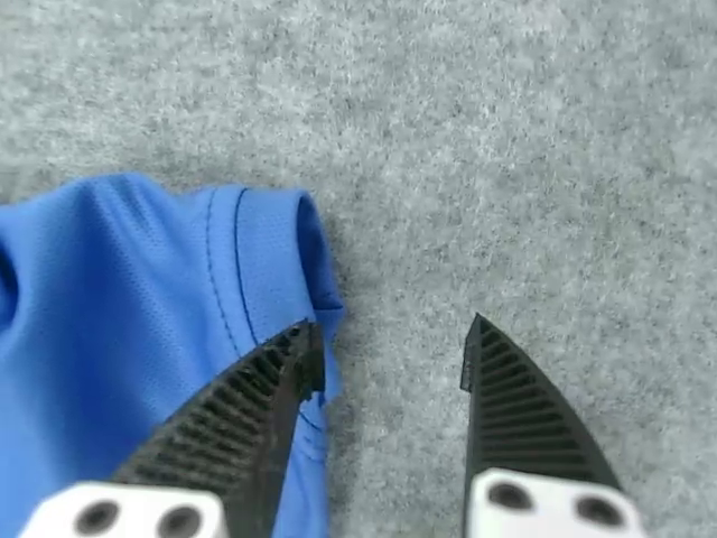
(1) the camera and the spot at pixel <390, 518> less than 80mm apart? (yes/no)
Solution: No.
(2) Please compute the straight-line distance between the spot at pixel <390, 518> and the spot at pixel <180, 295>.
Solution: 100mm.
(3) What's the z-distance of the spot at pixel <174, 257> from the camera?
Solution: 143mm.
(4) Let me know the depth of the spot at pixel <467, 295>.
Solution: 162mm.
